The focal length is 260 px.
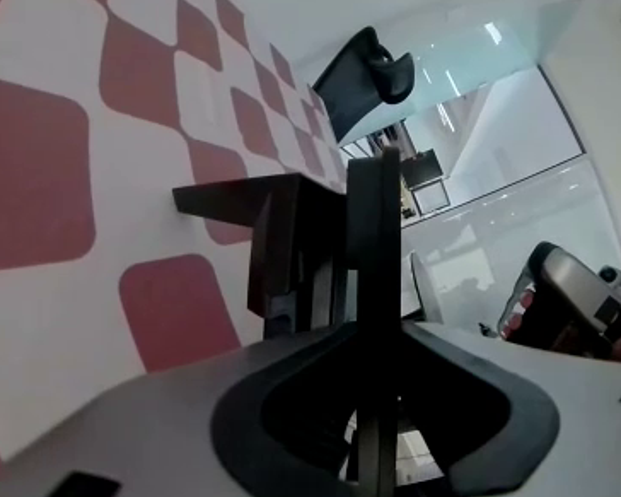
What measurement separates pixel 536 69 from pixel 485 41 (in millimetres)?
869

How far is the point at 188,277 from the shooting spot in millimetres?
151

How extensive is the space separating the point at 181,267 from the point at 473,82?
84.25 inches

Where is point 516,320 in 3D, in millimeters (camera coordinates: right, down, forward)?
(162, 67, 169)

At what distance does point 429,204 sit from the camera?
9.439ft

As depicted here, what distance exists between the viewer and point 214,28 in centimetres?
22.8

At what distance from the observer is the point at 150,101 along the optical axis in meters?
0.150

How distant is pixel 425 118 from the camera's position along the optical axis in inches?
117.85

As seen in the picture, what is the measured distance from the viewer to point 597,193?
3.804ft

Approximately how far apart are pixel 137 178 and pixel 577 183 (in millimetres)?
2354

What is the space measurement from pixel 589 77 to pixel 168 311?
8.672ft

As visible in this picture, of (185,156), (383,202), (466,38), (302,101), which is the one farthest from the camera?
(466,38)

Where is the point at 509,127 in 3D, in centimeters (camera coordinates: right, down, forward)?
(177.5, -106.8, 171.3)

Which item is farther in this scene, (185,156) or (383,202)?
(185,156)

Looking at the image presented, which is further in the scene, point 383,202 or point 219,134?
point 219,134

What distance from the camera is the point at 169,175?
0.156 m

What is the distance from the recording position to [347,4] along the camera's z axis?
73.8 centimetres

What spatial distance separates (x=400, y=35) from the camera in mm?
927

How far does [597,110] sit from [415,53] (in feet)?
5.248

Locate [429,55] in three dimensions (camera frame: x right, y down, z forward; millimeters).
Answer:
(626, -1083, 1090)

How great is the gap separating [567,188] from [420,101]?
1.335 meters

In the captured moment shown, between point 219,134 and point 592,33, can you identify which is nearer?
point 219,134

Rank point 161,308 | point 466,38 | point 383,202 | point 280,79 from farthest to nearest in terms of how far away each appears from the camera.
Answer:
point 466,38
point 280,79
point 161,308
point 383,202
